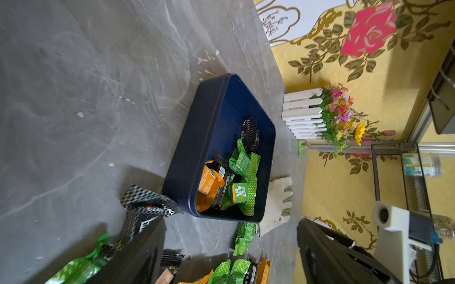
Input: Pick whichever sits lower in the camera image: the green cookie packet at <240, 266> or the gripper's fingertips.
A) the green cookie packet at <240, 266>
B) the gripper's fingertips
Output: A)
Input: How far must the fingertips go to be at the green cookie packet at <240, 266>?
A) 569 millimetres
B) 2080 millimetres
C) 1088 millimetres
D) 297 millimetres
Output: D)
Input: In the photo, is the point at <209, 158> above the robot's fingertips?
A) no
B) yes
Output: B)
